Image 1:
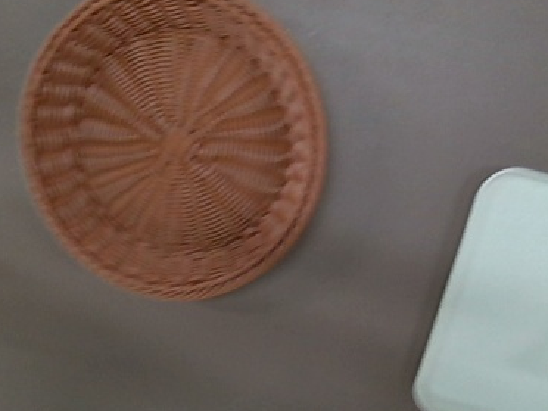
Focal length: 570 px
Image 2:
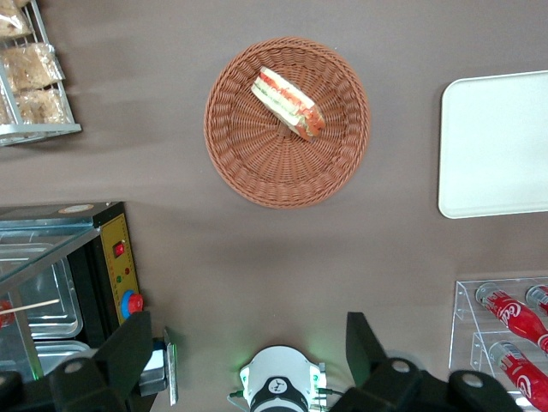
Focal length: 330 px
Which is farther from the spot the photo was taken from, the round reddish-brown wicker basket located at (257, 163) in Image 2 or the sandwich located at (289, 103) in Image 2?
The round reddish-brown wicker basket.
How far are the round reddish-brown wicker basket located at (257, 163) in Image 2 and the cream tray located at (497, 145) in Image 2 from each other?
About 46.4 cm.
